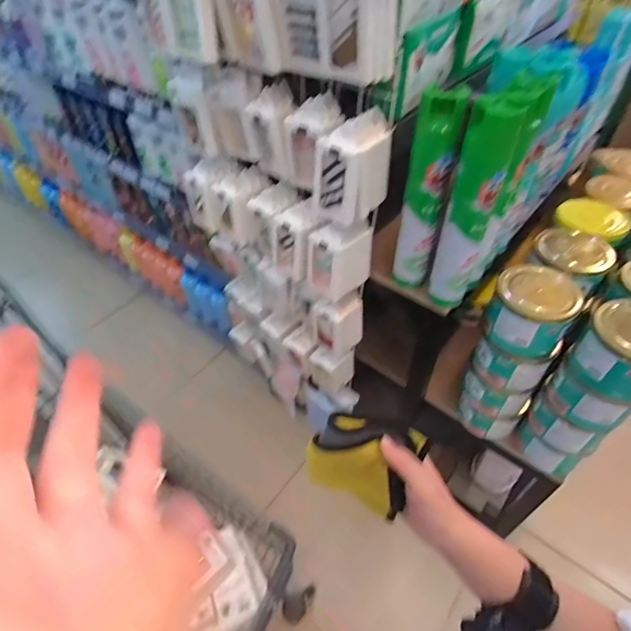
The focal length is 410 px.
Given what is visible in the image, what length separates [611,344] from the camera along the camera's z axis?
0.653 metres

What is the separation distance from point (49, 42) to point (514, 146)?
4.904 ft

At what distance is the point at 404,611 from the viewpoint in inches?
44.69

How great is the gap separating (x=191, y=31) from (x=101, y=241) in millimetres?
1763

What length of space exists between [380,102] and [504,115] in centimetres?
18.3

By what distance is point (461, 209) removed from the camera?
0.615m

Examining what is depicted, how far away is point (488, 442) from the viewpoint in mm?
979

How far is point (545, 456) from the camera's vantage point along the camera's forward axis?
0.876 meters

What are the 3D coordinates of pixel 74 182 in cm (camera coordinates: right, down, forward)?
(-112.1, -62.0, 192.8)

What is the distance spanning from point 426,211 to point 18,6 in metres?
1.547

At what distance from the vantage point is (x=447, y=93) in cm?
55.6

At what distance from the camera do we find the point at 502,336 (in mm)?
754

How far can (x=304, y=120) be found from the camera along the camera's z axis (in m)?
0.626

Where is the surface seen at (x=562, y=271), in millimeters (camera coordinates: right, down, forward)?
(459, -81, 771)

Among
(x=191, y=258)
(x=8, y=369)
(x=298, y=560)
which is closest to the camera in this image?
(x=8, y=369)

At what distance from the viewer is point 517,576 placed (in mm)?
362

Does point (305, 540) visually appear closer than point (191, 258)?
Yes

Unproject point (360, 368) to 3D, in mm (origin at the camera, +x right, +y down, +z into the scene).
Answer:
(134, 157, 1223)

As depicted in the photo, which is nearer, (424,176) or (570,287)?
(424,176)

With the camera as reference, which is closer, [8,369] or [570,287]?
[8,369]

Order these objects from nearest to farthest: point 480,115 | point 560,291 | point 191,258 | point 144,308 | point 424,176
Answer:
point 480,115
point 424,176
point 560,291
point 191,258
point 144,308

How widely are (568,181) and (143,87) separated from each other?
1.237 metres

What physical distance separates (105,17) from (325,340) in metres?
1.000
